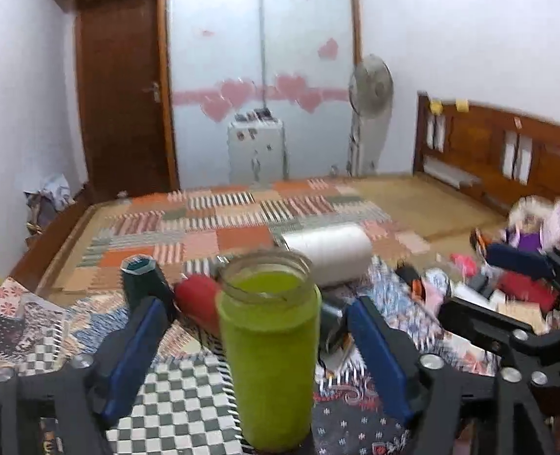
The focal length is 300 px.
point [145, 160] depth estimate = 253.7 centimetres
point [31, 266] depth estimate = 64.3 centimetres
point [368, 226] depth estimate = 106.6 centimetres
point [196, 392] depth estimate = 27.0 centimetres
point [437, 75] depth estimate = 139.8 centimetres
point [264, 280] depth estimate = 16.9 centimetres
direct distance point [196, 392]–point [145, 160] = 266.5 centimetres
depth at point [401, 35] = 157.6 centimetres
